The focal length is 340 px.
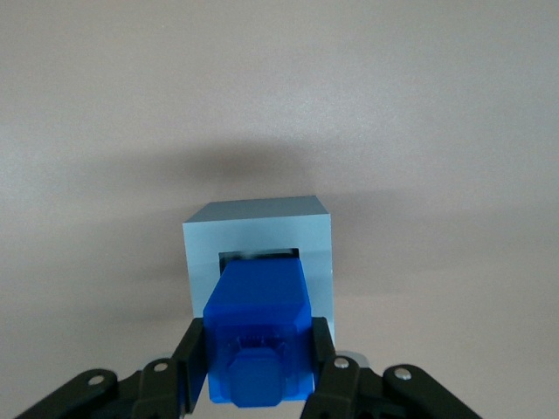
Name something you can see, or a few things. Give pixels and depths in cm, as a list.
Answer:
- small bright blue plastic block [258, 324]: 14.0 cm

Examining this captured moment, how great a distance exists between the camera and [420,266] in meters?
0.296

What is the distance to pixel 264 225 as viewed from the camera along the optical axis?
21.0 centimetres

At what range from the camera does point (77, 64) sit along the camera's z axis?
264mm

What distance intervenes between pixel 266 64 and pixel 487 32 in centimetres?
17.8

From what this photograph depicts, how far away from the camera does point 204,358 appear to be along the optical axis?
0.457ft

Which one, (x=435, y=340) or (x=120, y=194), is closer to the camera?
(x=120, y=194)

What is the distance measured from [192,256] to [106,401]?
117 millimetres

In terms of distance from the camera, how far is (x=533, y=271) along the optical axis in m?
0.299

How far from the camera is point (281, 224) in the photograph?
21.1 centimetres

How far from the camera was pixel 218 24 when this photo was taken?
0.856 ft

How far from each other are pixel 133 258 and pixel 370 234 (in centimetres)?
20.7

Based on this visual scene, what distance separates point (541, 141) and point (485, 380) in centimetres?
22.3

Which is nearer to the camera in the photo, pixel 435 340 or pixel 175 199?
pixel 175 199

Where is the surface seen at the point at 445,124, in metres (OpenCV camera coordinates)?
(0.134, -0.071, 0.276)

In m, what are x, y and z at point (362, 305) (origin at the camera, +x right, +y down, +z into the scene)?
(0.071, 0.086, 0.301)

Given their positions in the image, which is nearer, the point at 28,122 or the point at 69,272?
the point at 28,122

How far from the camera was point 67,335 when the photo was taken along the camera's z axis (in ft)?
0.989
